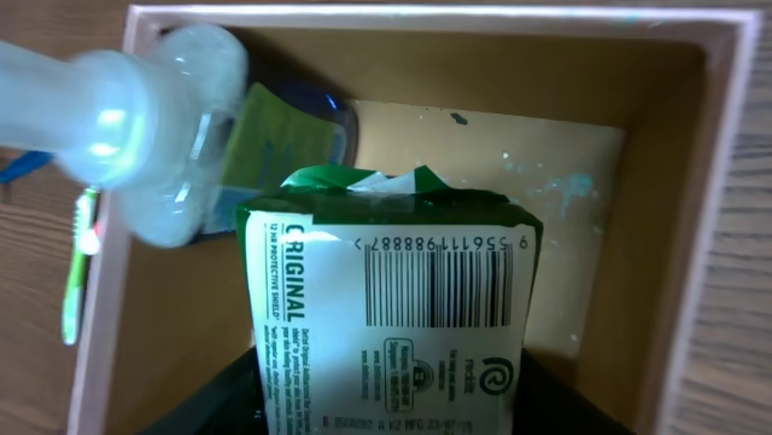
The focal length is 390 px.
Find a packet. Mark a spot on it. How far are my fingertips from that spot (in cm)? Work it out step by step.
Where the fingertips would meet: at (381, 359), depth ~ 9.5 cm
Packet: at (390, 260), depth ~ 6.4 cm
Forward = object depth - fingertip depth = 6.4 - 9.5 = -3.1 cm
Right of the fingertips ~ 0.1 cm
Down from the fingertips ~ -2.8 cm
Total distance = sqrt(forward**2 + right**2 + down**2) = sqrt((-3.1)**2 + 0.1**2 + (-2.8)**2) = 4.2 cm
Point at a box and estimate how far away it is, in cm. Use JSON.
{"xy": [631, 71], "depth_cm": 11.9}
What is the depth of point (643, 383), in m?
0.10
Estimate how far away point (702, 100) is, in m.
0.10
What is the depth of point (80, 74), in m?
0.10
